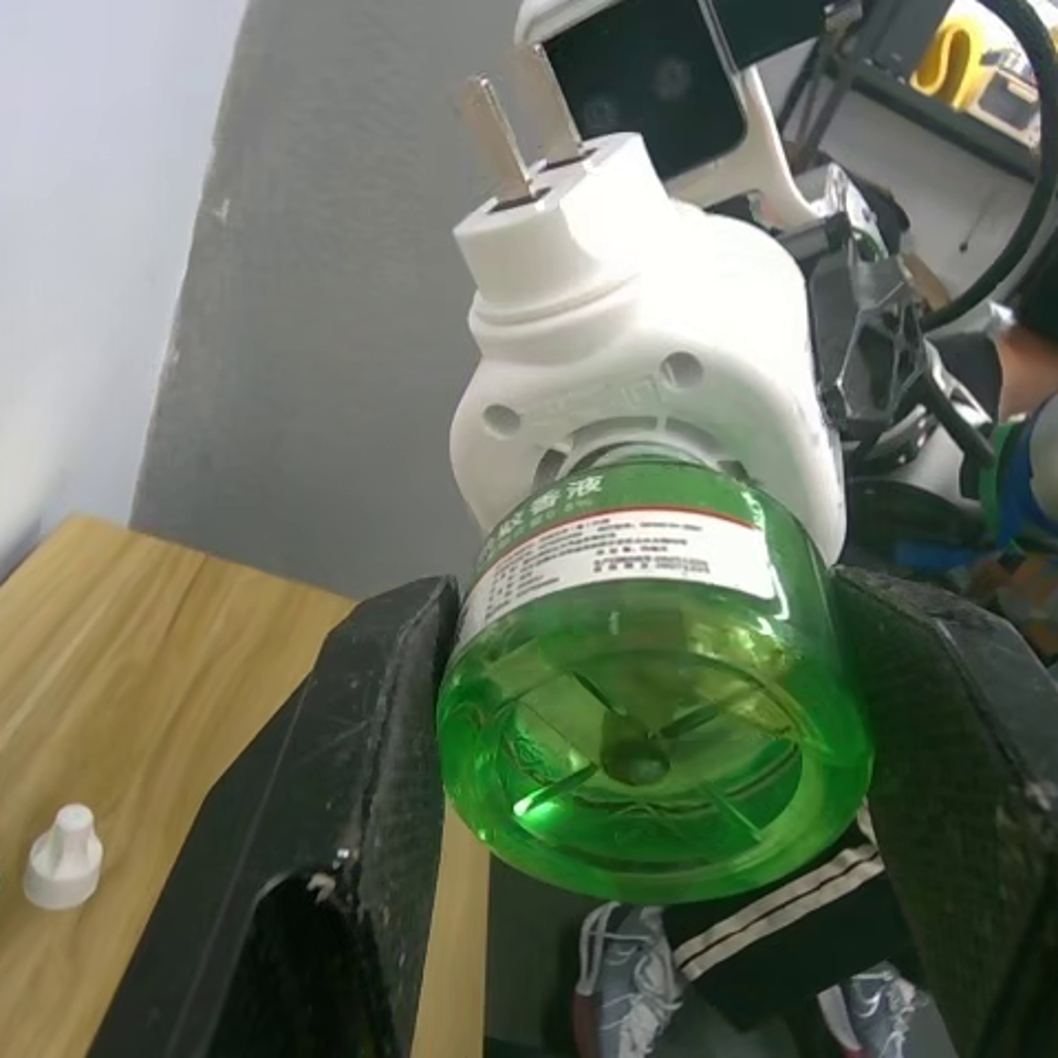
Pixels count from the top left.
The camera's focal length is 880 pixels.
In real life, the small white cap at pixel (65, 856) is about 4.5 centimetres long.
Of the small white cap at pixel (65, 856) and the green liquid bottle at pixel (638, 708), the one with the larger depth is the small white cap.
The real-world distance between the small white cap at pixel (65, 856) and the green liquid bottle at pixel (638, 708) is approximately 34.6 centimetres.
